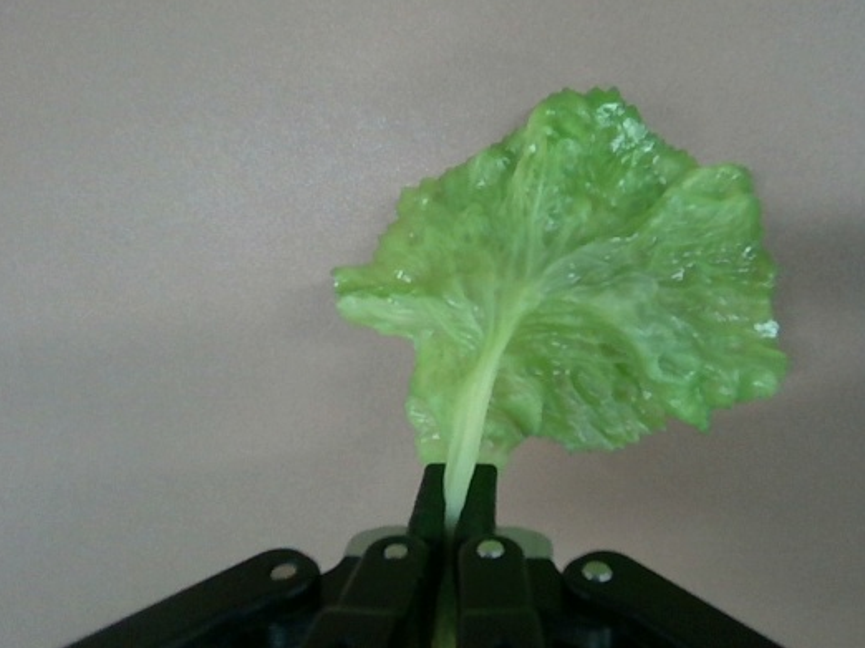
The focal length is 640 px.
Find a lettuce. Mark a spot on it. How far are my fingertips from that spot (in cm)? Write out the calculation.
Where the fingertips would meet: at (458, 526), depth ≈ 16.4 cm
Lettuce: at (577, 280), depth ≈ 15.8 cm
Ahead = object depth - fingertip depth = 15.8 - 16.4 = -0.6 cm
Right of the fingertips ≈ 3.0 cm
Down from the fingertips ≈ -6.3 cm
Total distance = √(ahead² + right² + down²) = √((-0.6)² + 3.0² + (-6.3)²) = 7.0 cm
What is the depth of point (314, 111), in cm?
21.9
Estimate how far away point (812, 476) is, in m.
0.212
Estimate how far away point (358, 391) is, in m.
0.226
